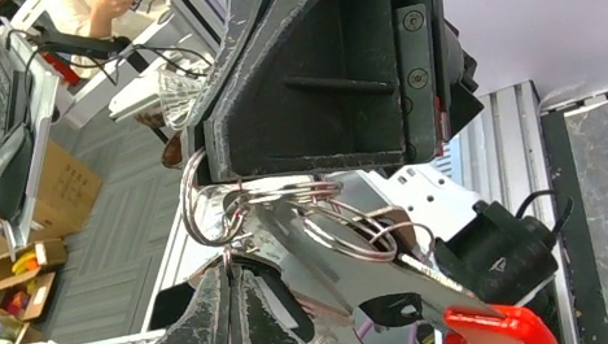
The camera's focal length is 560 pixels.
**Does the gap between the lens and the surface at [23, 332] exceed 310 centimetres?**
no

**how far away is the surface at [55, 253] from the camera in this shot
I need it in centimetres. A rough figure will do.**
I'd estimate 269 centimetres.

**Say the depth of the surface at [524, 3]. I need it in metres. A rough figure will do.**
Looks like 0.66 metres.

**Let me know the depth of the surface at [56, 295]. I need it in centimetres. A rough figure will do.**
Estimated at 256 centimetres.

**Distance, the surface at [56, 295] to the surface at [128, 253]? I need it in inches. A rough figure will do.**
Roughly 19 inches in a straight line.

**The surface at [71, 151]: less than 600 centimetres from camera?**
yes

